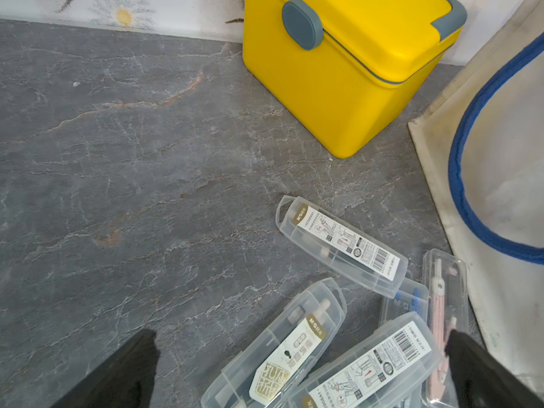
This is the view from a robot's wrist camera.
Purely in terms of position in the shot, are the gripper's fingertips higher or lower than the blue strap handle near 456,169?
The gripper's fingertips are lower in the shot.
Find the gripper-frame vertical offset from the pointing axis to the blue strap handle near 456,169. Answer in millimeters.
Shift 29 millimeters down.
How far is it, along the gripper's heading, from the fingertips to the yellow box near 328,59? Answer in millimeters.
236 millimeters.
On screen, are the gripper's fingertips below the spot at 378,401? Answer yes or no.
No.
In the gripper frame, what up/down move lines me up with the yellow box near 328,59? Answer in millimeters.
You'd move 59 millimeters up.
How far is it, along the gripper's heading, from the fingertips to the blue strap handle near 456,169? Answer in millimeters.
191 millimeters.
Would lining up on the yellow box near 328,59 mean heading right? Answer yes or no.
Yes.
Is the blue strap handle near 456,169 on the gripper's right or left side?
It's right for the blue strap handle near 456,169.
